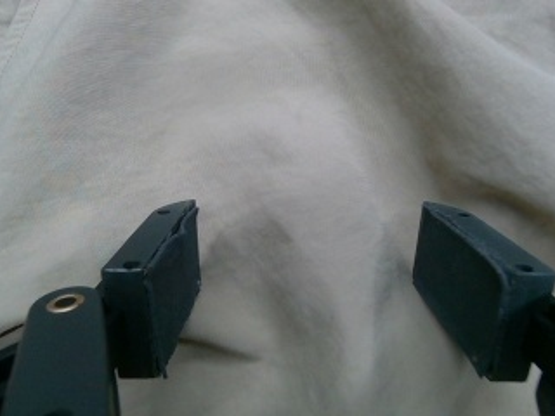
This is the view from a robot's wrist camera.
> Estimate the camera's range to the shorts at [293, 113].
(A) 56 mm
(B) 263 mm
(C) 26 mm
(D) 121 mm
(D) 121 mm
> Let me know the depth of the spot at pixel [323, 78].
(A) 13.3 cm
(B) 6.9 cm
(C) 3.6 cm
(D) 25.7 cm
(A) 13.3 cm
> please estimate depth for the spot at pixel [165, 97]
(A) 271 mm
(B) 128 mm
(B) 128 mm
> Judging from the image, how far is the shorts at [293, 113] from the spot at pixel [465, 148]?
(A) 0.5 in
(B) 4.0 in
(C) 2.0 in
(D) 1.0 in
(C) 2.0 in
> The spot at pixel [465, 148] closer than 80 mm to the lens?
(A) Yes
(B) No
(B) No
